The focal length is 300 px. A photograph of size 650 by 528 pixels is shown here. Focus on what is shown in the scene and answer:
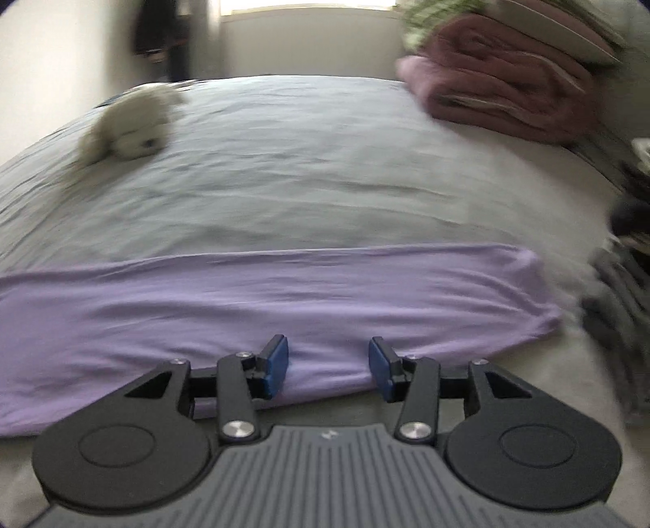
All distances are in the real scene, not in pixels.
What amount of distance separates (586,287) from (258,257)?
0.30m

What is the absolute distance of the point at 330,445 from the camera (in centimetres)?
5.2

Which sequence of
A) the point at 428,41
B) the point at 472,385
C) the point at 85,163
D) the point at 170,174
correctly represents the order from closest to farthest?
1. the point at 472,385
2. the point at 170,174
3. the point at 85,163
4. the point at 428,41

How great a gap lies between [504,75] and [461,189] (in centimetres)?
50.1

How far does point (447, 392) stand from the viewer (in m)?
0.08

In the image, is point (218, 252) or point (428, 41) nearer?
point (218, 252)

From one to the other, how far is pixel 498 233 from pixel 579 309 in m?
0.11

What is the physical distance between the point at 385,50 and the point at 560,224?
82.84 inches

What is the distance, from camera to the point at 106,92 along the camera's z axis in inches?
58.36

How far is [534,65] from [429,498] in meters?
0.84

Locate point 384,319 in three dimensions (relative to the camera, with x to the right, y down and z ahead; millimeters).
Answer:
(36, 32, 188)

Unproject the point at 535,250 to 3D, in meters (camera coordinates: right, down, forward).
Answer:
(0.204, -0.019, 0.245)

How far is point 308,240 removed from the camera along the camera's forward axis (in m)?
0.25

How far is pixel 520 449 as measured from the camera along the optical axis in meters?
0.04

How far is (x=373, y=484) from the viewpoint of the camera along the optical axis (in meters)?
0.04

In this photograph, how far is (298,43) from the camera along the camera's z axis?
1.79 m

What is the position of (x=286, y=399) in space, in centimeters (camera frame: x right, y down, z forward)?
(-2.1, 6.6, 14.4)

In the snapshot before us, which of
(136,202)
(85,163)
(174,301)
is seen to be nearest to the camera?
(174,301)

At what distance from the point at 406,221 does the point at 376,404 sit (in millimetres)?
177

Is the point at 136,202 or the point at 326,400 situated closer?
the point at 326,400

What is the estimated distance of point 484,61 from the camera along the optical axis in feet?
1.74

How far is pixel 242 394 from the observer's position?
7.0 centimetres

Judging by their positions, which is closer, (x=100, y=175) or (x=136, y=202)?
(x=136, y=202)
